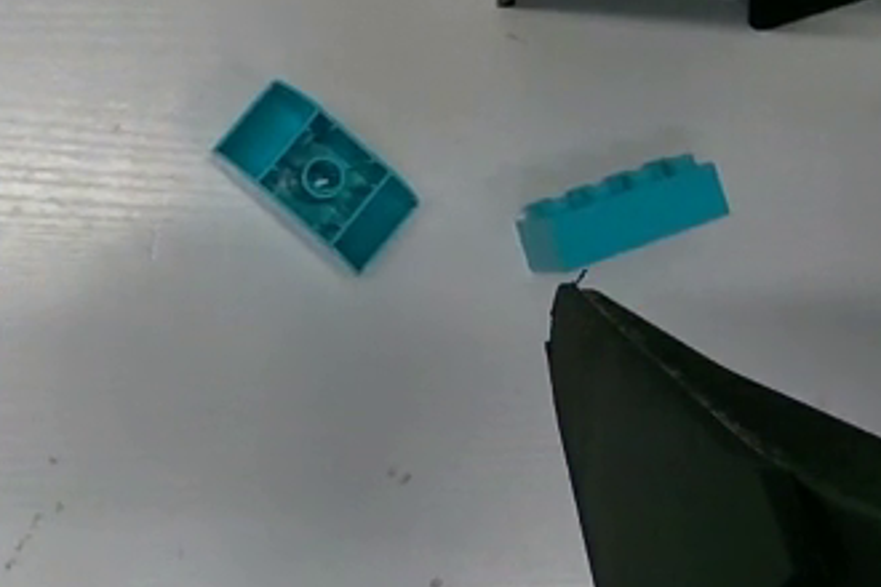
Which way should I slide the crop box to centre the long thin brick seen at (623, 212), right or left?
right
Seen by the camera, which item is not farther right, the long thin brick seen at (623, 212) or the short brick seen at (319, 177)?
the short brick
